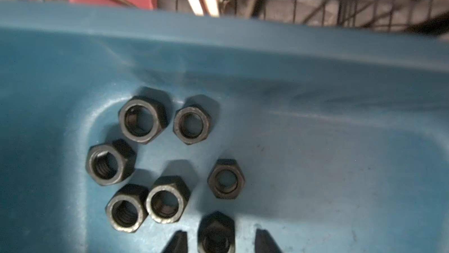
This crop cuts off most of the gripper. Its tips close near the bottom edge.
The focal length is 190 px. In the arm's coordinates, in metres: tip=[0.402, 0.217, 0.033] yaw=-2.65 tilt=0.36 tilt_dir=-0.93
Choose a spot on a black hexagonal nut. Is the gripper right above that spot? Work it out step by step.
Black hexagonal nut: at (223, 192)
Spot straight below the gripper: (225, 232)
Offset right in the picture ≈ -0.002 m
Offset up in the picture ≈ 0.020 m
Picture right, in the arm's axes = (cos(yaw), sin(yaw)) = (cos(-2.65), sin(-2.65)) = (-0.882, -0.472)
Picture up, in the arm's axes = (-sin(yaw), cos(yaw)) = (0.472, -0.882)
Move = offset right × picture right + offset up × picture up = -0.002 × (-0.882, -0.472) + 0.020 × (0.472, -0.882) = (0.011, -0.017) m
Goal = tip + move = (0.402, 0.217) + (0.011, -0.017) = (0.413, 0.200) m
Distance to move = √(0.011² + (-0.017)²) = 0.02025 m
Lined up (within 0.02 m)? 0.02025 ≥ 0.02, so no
